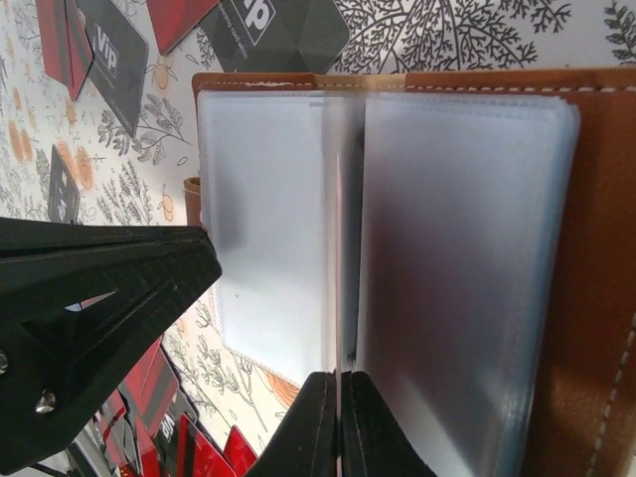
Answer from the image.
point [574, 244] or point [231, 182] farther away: point [231, 182]
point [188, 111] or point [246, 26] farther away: point [188, 111]
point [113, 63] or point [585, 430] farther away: point [113, 63]
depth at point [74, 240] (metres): 0.126
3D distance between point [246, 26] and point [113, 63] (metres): 0.117
